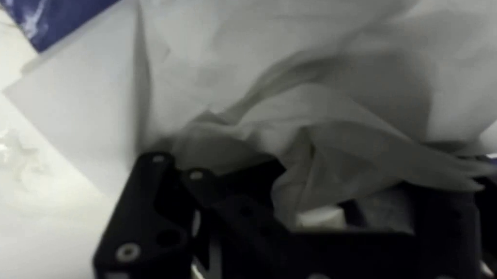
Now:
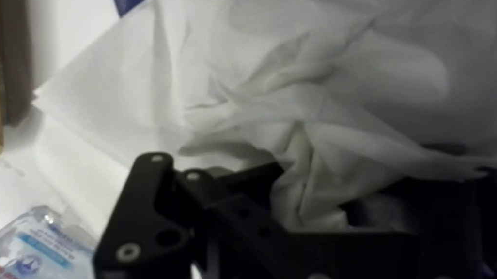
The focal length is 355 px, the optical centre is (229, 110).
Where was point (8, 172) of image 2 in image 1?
out of view
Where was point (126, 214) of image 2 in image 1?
on the gripper
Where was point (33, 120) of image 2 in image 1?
out of view
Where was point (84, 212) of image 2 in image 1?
out of view
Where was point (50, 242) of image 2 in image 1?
out of view
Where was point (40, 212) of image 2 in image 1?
out of view
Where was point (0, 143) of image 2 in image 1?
out of view
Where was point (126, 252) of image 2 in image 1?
on the gripper
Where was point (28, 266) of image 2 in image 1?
out of view
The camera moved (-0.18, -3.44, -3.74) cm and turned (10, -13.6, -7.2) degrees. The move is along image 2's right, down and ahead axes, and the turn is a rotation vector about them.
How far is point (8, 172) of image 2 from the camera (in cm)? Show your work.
In image 1: out of view, so can't triangulate
Estimated depth ≈ 25.7 cm
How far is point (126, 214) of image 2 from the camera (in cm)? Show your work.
In image 1: it moves with the camera, so can't triangulate
Estimated depth ≈ 9.5 cm
